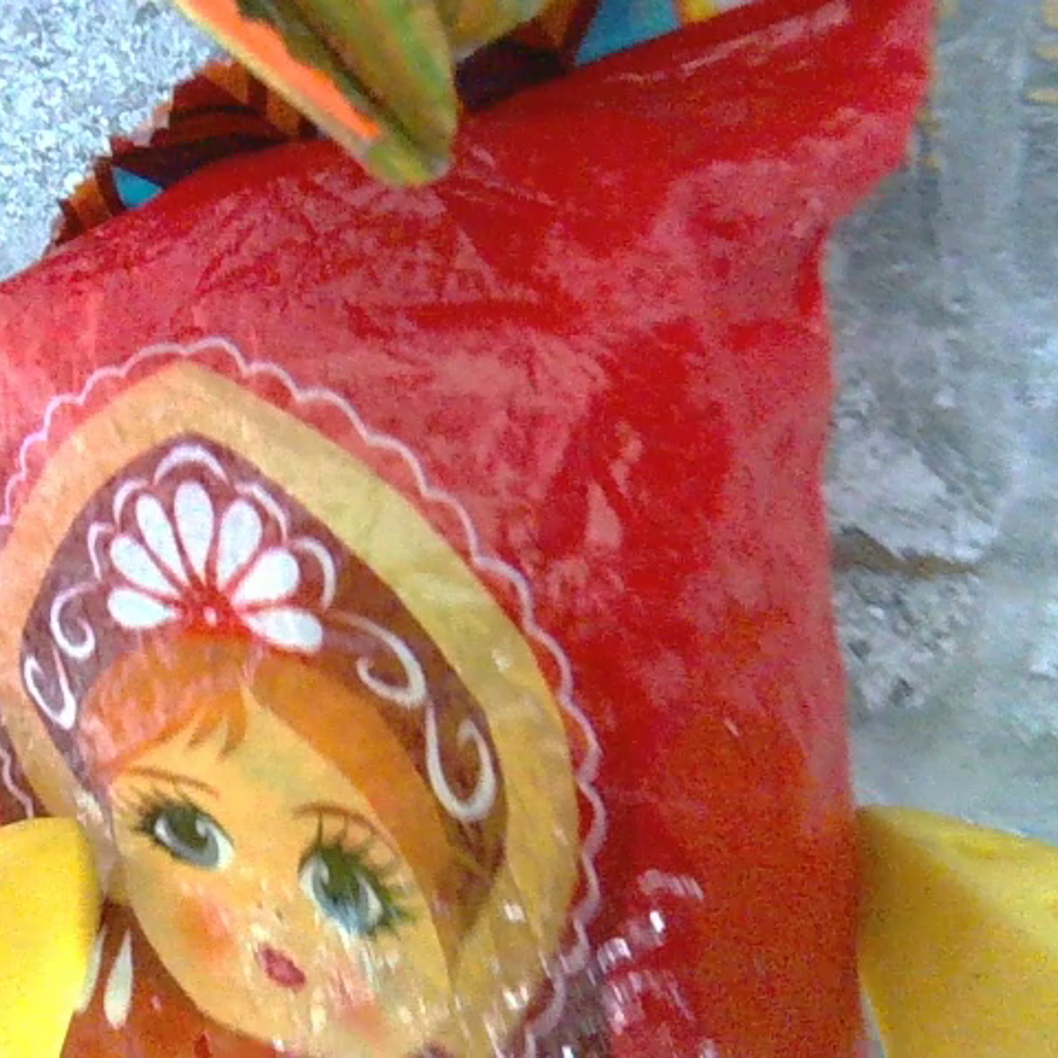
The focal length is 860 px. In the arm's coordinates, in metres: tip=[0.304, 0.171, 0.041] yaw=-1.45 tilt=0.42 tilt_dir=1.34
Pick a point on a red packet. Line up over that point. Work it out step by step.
Red packet: at (340, 538)
Going straight down, the gripper lands at: (469, 855)
Offset right in the image ≈ -0.003 m
Offset up in the image ≈ 0.041 m
Image right, in the arm's axes = (cos(yaw), sin(yaw)) = (cos(-1.45), sin(-1.45)) = (0.121, -0.993)
Image up, in the arm's axes = (-sin(yaw), cos(yaw)) = (0.993, 0.121)
Move = offset right · image right + offset up · image up = -0.003 · (0.121, -0.993) + 0.041 · (0.993, 0.121) = (0.040, 0.008) m
Target = tip + move = (0.304, 0.171) + (0.040, 0.008) = (0.344, 0.179) m
Distance to move = √(0.040² + 0.008²) = 0.041 m
Lined up already (within 0.02 m)? 0.041 ≥ 0.02, so no
